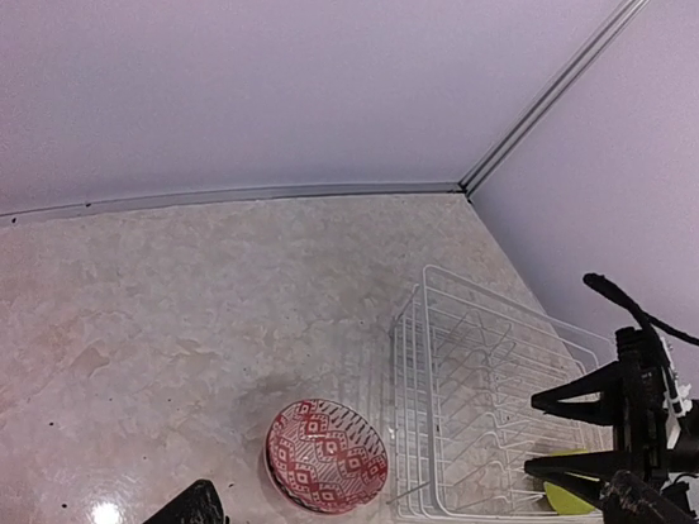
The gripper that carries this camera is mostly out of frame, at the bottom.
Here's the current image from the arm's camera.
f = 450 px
> Along the approach axis, how far is the bowl near 327,461 ahead of the jaws? Give it in centimeters. Format: JSON
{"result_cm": 24.2}
> Operator question: is the bowl near 327,461 to the gripper's left in this view? Format: JSON
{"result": true}
